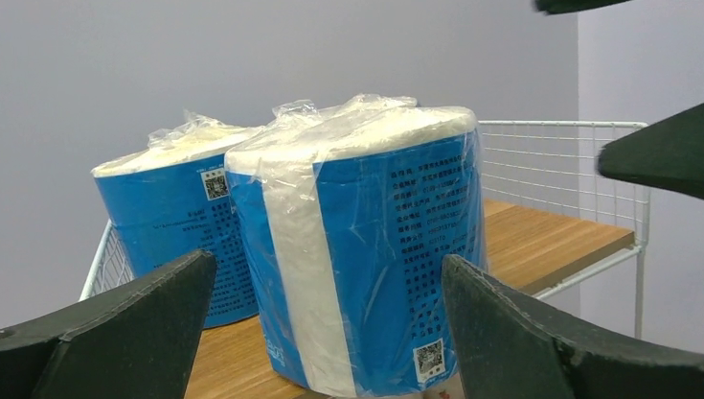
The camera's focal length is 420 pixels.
Depth of the surface at (439, 318) from the viewer in millimetres?
=> 152
Give me the difference in range between the surface at (556, 176) and the surface at (329, 227), the first being farther. Measure in millimetres.
=> 487
Depth reading at the surface at (577, 184) in millimetres?
=> 651
how far is the surface at (175, 44) from the surface at (329, 227) in real life
Measure in millimetres.
=> 334
